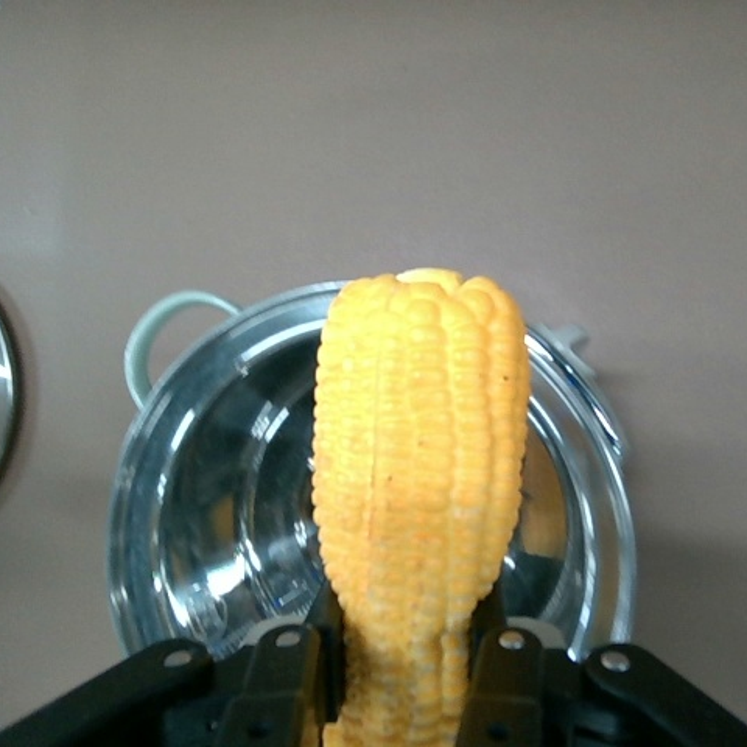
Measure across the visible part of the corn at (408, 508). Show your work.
True size ≈ 4.4 cm
Edges: (315, 504), (517, 513)
Apparent size = √((517 − 315)² + (513 − 504)²) = 202 px
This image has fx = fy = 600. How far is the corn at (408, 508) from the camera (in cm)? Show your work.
Depth = focal length × true size ÷ apparent size = 600 × 4.4 ÷ 202 = 13.1 cm
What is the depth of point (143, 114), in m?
0.441
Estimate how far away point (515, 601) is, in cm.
28.3
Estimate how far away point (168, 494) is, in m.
0.276
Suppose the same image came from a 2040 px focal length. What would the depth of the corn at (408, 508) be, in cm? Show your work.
Depth = focal length × true size ÷ apparent size = 2040 × 4.4 ÷ 202 = 44.4 cm
